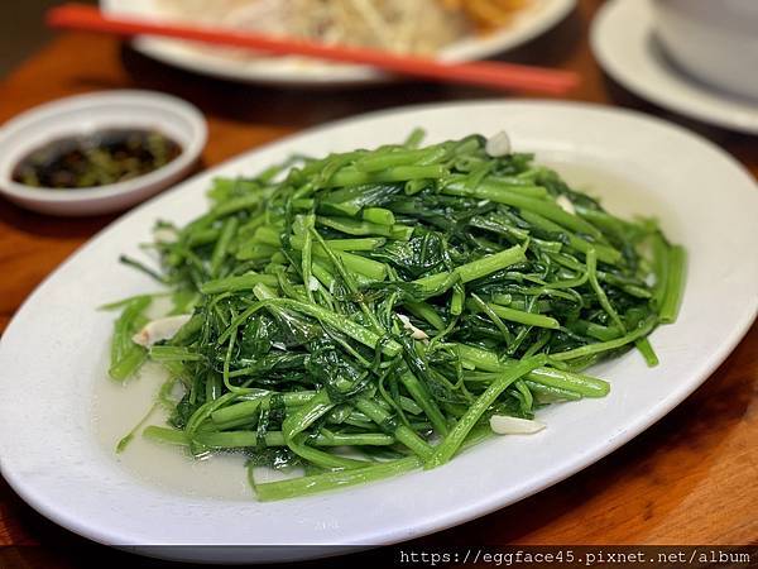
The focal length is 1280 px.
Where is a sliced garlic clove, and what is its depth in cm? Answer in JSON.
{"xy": [159, 330], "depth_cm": 46.4}
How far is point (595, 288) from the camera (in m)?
0.449
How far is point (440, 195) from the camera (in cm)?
46.2
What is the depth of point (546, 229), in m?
0.461
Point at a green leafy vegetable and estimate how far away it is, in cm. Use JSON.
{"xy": [393, 310], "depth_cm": 43.2}
